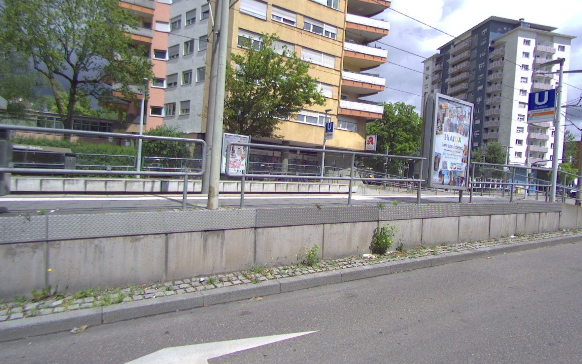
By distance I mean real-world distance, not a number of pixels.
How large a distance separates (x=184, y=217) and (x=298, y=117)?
27935 mm

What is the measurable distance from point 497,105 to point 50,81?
87135mm

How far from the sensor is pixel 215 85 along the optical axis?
14.2 ft

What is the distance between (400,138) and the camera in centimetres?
4109

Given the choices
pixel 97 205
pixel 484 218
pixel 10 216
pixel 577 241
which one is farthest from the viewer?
pixel 577 241

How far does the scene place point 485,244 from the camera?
6.84 metres

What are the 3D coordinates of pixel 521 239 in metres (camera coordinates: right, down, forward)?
(5.34, 1.27, 7.65)

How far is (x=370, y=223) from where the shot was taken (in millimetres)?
5895

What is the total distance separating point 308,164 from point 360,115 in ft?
24.5

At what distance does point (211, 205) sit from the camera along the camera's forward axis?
4.46 meters

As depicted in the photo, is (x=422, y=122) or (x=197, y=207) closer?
(x=197, y=207)

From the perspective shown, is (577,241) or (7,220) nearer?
(7,220)

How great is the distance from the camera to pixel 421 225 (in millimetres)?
6612

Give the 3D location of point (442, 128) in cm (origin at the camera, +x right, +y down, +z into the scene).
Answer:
(318, -108, 691)

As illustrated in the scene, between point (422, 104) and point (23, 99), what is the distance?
3589 centimetres

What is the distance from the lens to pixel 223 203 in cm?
512

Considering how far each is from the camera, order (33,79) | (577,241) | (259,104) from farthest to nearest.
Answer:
(33,79) > (259,104) > (577,241)

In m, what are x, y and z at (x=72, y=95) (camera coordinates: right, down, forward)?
(-16.50, -6.31, 25.01)

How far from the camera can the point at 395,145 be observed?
39.4m

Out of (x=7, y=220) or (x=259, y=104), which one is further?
(x=259, y=104)

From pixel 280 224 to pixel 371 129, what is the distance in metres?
38.0

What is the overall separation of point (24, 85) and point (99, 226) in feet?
106

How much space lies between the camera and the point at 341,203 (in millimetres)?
5578
